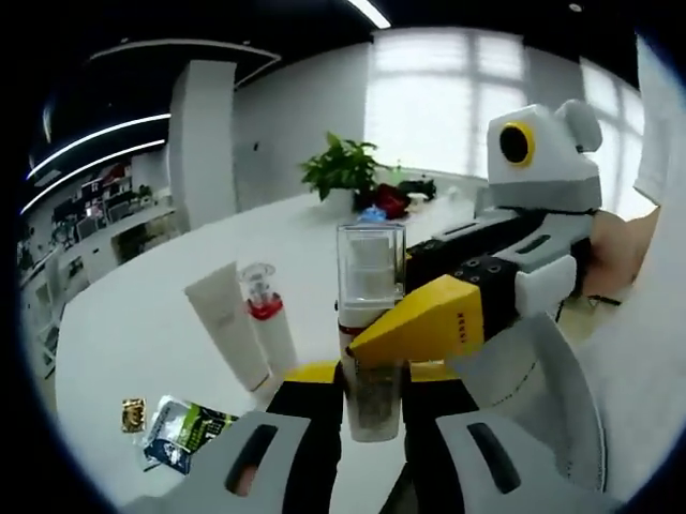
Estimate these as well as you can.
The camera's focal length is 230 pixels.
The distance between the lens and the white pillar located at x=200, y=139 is 1.78m.
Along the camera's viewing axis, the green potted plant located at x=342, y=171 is 0.86m out.
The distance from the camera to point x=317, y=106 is 2.16m.
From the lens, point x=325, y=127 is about 2.25m away.
